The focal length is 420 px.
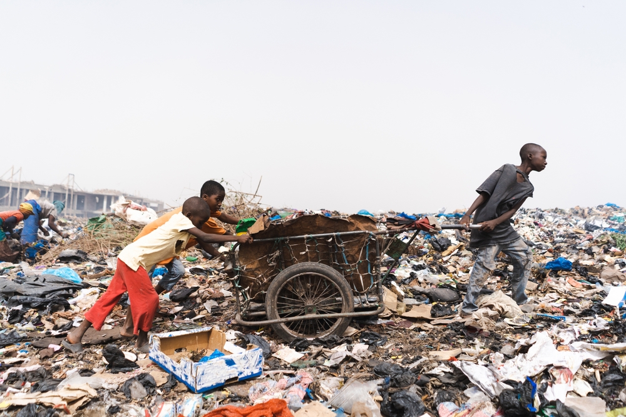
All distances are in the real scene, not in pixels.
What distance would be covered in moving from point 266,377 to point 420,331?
166cm

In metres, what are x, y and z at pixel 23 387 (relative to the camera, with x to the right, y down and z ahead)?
(-2.06, 1.27, 2.96)

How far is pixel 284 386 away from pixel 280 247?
1.28 meters

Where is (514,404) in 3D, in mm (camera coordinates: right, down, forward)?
(1148, 1118, 2379)

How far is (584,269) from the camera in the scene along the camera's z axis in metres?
6.15

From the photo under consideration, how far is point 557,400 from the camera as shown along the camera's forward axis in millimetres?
2312

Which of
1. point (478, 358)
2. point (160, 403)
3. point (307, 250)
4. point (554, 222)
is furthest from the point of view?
point (554, 222)

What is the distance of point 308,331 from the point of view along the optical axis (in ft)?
13.0

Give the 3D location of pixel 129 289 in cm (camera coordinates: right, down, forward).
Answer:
(-158, 70, 359)

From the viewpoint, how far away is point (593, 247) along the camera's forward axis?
7820mm

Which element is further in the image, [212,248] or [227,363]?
[212,248]

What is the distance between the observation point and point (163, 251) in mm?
3717

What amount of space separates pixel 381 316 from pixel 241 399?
202 cm

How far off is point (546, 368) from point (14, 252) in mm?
8541

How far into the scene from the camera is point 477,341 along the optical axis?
3.61m

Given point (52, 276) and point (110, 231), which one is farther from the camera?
point (110, 231)

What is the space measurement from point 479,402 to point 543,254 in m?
6.22

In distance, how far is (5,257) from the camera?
7527 millimetres

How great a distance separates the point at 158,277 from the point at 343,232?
148 inches

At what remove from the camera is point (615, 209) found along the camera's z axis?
571 inches

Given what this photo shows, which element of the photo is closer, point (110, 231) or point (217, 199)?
point (217, 199)

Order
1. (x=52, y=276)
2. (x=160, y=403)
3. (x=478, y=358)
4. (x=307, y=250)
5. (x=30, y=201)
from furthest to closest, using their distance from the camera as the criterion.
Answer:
(x=30, y=201) → (x=52, y=276) → (x=307, y=250) → (x=478, y=358) → (x=160, y=403)

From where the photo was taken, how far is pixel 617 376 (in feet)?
8.64
